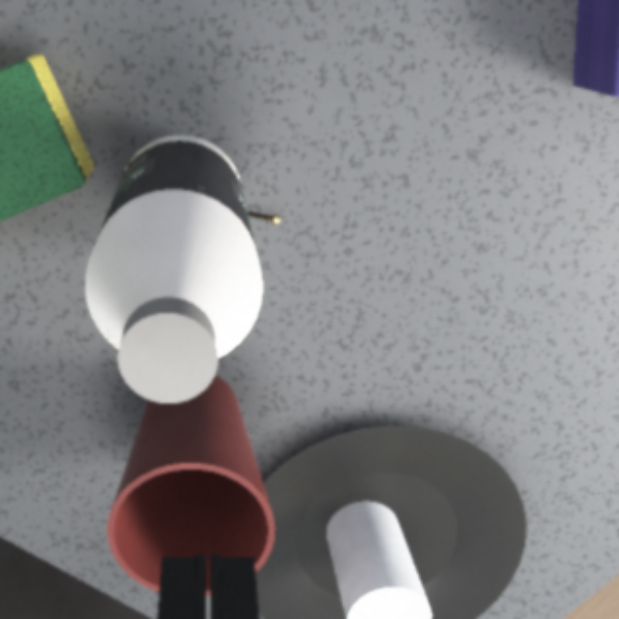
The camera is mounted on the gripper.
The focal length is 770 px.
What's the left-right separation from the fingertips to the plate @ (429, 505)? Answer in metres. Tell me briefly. Should be 0.141 m to the right.
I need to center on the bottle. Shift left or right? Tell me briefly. From what I can see, left.
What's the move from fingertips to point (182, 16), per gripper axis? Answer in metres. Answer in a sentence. Travel 0.012 m to the left, 0.088 m up and 0.284 m forward.
